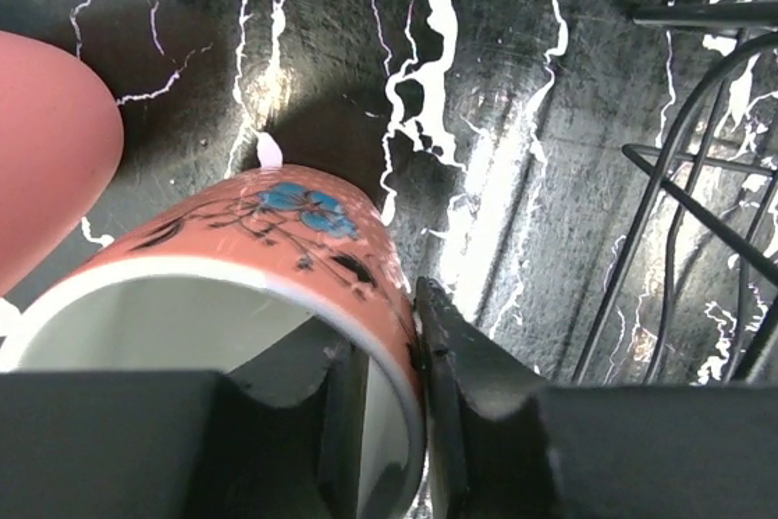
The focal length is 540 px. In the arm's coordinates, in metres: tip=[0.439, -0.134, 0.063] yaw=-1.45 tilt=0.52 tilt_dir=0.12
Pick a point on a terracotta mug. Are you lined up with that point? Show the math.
Terracotta mug: pixel (272, 248)
Where the gripper would land: (397, 222)
Gap right in the image: about -0.023 m
Gap up in the image: about 0.030 m, after correcting for the viewing angle (in raw pixels, the point is below the landing spot)
Image right, in the arm's axes = (cos(yaw), sin(yaw)) = (cos(-1.45), sin(-1.45)) = (0.121, -0.993)
Image up, in the arm's axes = (-sin(yaw), cos(yaw)) = (0.993, 0.121)
Move = gap right * image right + gap up * image up = -0.023 * (0.121, -0.993) + 0.030 * (0.993, 0.121) = (0.027, 0.026) m
Target = tip + move = (0.439, -0.134) + (0.027, 0.026) = (0.466, -0.108) m
Distance to move = sqrt(0.027^2 + 0.026^2) = 0.037 m
Lined up (within 0.02 m)? 0.037 >= 0.02, so no
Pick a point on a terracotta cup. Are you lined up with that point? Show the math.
Terracotta cup: pixel (36, 123)
Where the gripper would land: (397, 222)
Gap right in the image: about -0.089 m
Gap up in the image: about 0.044 m
Image right, in the arm's axes = (cos(yaw), sin(yaw)) = (cos(-1.45), sin(-1.45)) = (0.121, -0.993)
Image up, in the arm's axes = (-sin(yaw), cos(yaw)) = (0.993, 0.121)
Move = gap right * image right + gap up * image up = -0.089 * (0.121, -0.993) + 0.044 * (0.993, 0.121) = (0.033, 0.094) m
Target = tip + move = (0.439, -0.134) + (0.033, 0.094) = (0.472, -0.040) m
Distance to move = sqrt(0.033^2 + 0.094^2) = 0.100 m
Lined up (within 0.02 m)? 0.100 >= 0.02, so no
